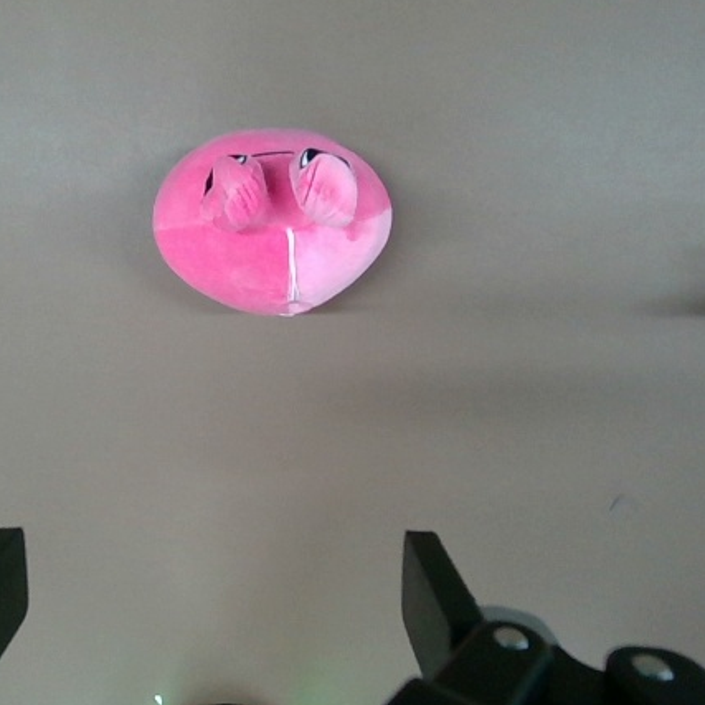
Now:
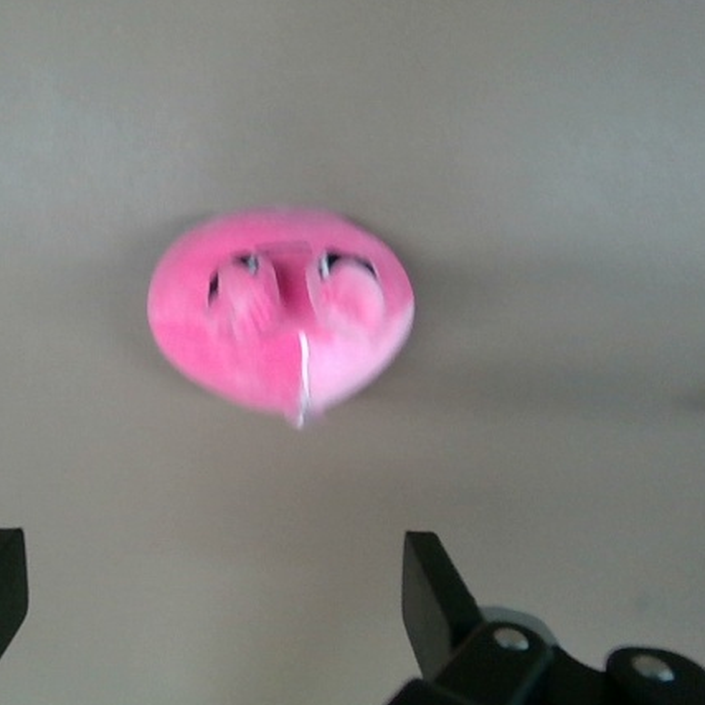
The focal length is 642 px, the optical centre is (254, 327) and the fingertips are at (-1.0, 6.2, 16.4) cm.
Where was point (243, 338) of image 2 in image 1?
[235, 221]
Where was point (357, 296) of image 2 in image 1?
[331, 177]
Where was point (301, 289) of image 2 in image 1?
[286, 186]
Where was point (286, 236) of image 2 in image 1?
[274, 146]
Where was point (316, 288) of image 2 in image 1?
[298, 179]
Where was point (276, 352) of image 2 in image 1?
[266, 245]
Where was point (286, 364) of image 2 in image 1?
[275, 254]
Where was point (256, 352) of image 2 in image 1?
[248, 247]
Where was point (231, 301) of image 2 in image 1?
[224, 187]
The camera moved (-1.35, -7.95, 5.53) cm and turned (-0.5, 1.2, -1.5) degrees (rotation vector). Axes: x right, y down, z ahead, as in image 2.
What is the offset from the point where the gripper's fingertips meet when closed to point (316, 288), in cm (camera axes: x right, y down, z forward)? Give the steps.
Same point in image 1: (298, 179)
Lens distortion: small
Corrected for the turn = (298, 179) rotated by (0.5, -1.2, 1.5) degrees = (289, 174)
Disparity in y = 174 − 288 = -114 px
Pixels from centre = 174 − 327 = -153 px
Depth = (focal length × move down − pixels from centre × move ahead) ÷ disparity = (642 × (-7.95) − (-153) × 5.53) ÷ (-114) = (-5103.9 − (-846.09)) ÷ (-114) = -4257.81 ÷ (-114) = 37.3 cm
Right of the camera = (x − centre x) × depth ÷ focal length = (316 − 254) × 37.3 ÷ 642 = 3.6 cm
Down from the camera = (y − centre y) × depth ÷ focal length = (288 − 327) × 37.3 ÷ 642 = -2.3 cm
Offset = (right, down, depth) − fingertips = (3.6, -2.3, 37.3) − (-1.0, 6.2, 16.4) = (4.6, -8.5, 20.9) cm
Would closing now pinch that exact spot? no
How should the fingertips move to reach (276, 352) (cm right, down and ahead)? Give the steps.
Same point in image 1: (266, 245)
Lens distortion: small
Corrected for the turn = (266, 245) rotated by (0.5, -1.2, 1.5) degrees = (255, 239)
Disparity in y = 239 − 352 = -113 px
Pixels from centre = 239 − 327 = -88 px
Depth = (focal length × move down − pixels from centre × move ahead) ÷ disparity = (642 × (-7.95) − (-88) × 5.53) ÷ (-113) = (-5103.9 − (-486.64)) ÷ (-113) = -4617.26 ÷ (-113) = 40.9 cm
Right of the camera = (x − centre x) × depth ÷ focal length = (276 − 254) × 40.9 ÷ 642 = 1.4 cm
Down from the camera = (y − centre y) × depth ÷ focal length = (352 − 327) × 40.9 ÷ 642 = 1.6 cm
Offset = (right, down, depth) − fingertips = (1.4, 1.6, 40.9) − (-1.0, 6.2, 16.4) = (2.4, -4.6, 24.5) cm
Would closing now pinch that exact spot? no
